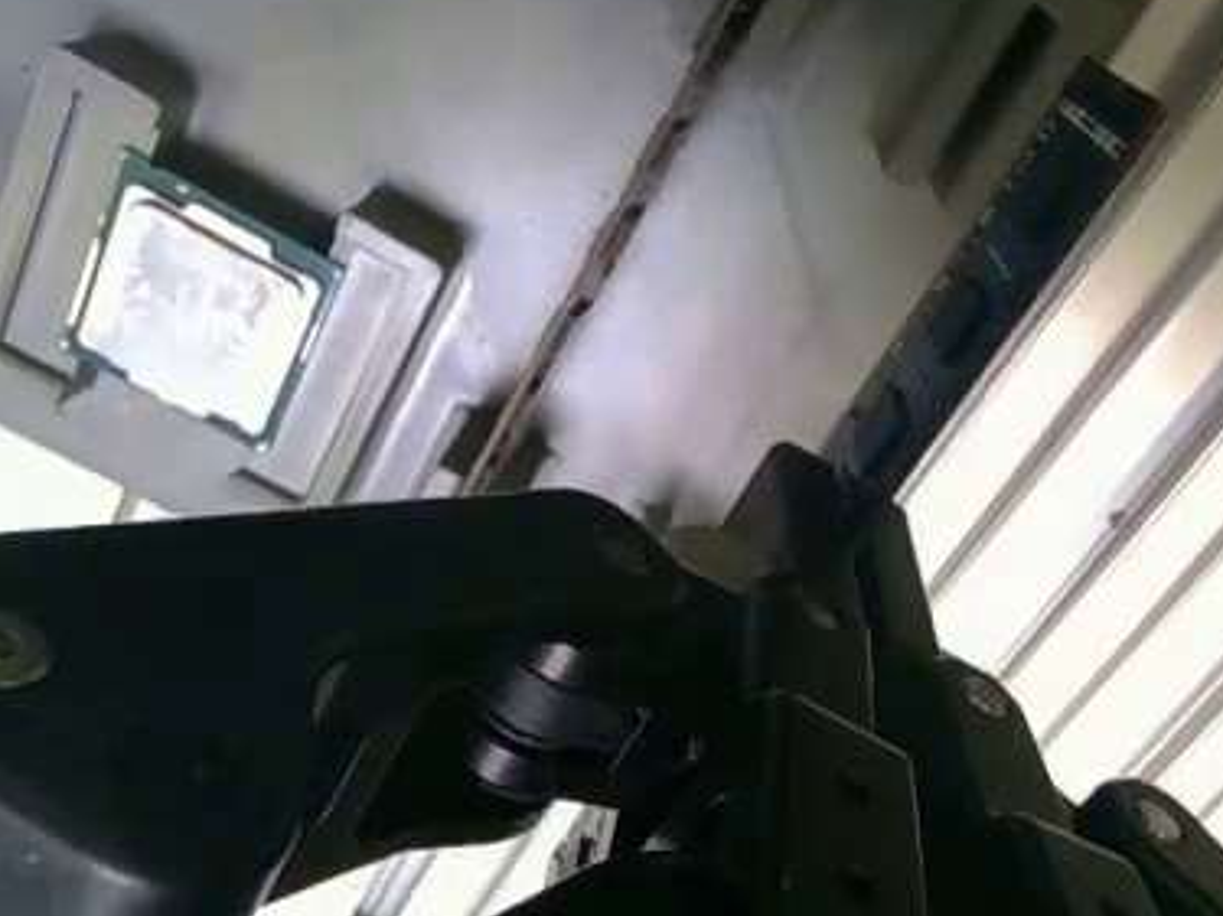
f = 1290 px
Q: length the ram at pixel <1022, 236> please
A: Approximately 5.3cm
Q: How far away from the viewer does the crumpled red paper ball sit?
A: Not found
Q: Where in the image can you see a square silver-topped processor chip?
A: <200, 298>
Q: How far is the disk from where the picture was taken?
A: Not in this picture
